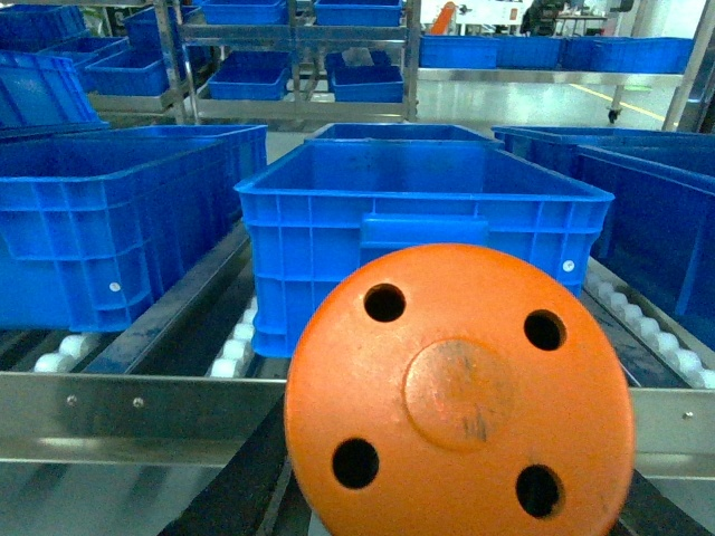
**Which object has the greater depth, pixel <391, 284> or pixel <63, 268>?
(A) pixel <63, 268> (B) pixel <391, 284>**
A

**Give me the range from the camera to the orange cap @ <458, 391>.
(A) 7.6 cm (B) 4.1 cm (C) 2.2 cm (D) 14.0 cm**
A

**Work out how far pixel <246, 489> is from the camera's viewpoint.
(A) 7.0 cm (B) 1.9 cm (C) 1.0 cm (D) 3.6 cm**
A

